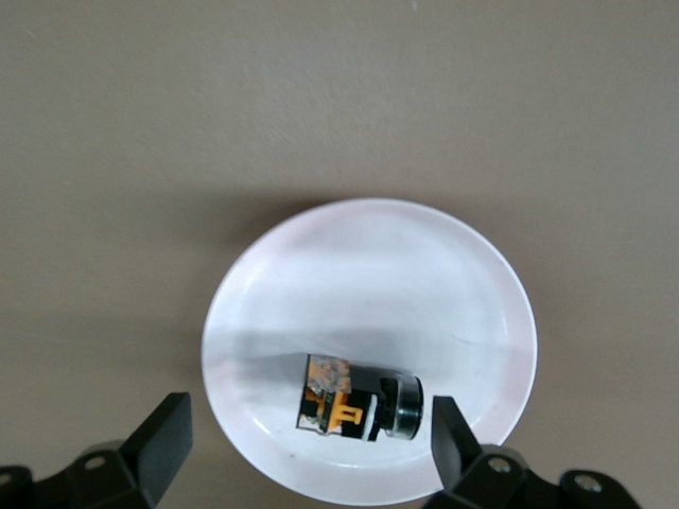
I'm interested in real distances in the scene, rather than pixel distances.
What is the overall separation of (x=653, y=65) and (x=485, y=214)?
0.375ft

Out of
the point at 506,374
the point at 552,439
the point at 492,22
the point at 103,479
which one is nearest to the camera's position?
the point at 103,479

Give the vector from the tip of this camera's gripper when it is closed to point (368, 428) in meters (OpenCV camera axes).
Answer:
(0.025, 0.030, 0.049)

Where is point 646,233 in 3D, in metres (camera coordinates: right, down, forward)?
(0.174, -0.013, 0.233)

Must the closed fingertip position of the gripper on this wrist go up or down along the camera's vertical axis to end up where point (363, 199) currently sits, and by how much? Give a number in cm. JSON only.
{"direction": "up", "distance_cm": 8.8}

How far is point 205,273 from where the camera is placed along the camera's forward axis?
233 millimetres

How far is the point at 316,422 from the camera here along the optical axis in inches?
8.54

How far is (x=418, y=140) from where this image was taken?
220 millimetres

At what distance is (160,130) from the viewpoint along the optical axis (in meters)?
0.216

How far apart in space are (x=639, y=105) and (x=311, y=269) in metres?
0.198

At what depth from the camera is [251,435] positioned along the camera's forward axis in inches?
9.59

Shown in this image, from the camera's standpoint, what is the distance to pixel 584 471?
10.1 cm

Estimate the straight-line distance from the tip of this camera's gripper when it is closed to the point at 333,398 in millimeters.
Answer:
50

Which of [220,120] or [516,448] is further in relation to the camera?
[516,448]

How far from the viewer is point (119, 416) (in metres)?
0.250

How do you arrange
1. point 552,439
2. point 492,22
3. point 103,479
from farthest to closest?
point 552,439
point 492,22
point 103,479

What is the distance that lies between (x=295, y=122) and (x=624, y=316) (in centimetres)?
22.2

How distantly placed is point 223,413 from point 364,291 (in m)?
0.106

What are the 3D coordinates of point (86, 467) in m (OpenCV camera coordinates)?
(-0.064, 0.053, 0.102)

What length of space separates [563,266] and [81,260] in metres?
0.275

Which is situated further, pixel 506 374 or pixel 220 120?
pixel 506 374

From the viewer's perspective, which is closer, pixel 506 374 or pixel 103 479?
pixel 103 479

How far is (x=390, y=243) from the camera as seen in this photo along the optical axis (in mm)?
228

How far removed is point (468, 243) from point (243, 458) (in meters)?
0.191

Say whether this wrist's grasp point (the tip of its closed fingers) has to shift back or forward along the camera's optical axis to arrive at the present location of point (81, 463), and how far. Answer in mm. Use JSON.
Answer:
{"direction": "back", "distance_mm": 60}

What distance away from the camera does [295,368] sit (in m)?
0.245

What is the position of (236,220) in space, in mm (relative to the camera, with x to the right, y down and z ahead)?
(-59, -20, 227)
